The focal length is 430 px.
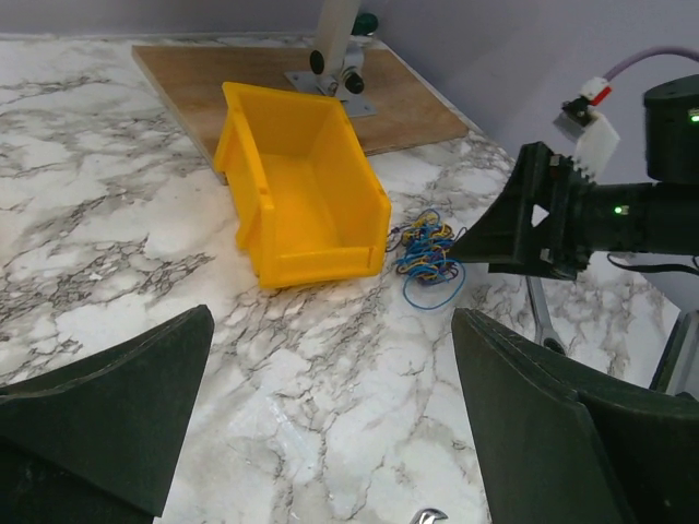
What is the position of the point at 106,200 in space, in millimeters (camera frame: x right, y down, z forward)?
(-212, -58, 365)

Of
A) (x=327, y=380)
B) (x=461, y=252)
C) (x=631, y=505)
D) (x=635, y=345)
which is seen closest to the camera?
(x=631, y=505)

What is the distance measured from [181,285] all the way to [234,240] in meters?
0.068

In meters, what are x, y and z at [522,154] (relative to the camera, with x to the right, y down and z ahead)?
(0.143, -0.095, 0.358)

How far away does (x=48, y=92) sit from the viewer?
41.4 cm

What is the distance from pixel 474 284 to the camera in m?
0.485

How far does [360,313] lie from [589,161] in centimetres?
24.6

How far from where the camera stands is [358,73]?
1.818ft

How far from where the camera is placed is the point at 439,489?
325 mm

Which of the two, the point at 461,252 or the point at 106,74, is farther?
the point at 106,74

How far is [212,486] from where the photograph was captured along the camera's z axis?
0.269 metres

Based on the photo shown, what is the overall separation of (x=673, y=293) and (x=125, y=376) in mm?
781

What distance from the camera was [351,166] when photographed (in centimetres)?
41.6

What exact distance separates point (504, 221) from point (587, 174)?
0.087 meters

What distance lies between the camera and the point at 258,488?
27.8 centimetres

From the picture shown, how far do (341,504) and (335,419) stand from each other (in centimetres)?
5.8

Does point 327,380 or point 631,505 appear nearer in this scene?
point 631,505

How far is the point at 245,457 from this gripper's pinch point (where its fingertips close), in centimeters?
18.8

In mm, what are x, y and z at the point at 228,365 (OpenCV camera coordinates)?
(-93, 73, 320)

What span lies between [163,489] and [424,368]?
299 mm

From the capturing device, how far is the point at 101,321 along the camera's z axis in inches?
11.93

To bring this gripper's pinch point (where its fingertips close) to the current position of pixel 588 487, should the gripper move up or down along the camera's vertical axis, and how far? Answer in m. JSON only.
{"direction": "down", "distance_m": 0.018}

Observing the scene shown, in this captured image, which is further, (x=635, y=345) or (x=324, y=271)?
(x=635, y=345)

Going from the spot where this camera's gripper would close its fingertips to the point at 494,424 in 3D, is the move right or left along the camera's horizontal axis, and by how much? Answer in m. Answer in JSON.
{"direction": "right", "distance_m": 0.045}

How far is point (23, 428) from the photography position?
0.218 feet

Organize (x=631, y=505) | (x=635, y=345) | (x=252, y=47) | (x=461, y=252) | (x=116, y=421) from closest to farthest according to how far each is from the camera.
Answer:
(x=631, y=505) < (x=116, y=421) < (x=461, y=252) < (x=635, y=345) < (x=252, y=47)

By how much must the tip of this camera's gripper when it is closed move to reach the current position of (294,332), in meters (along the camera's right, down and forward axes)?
(-0.042, 0.036, 0.210)
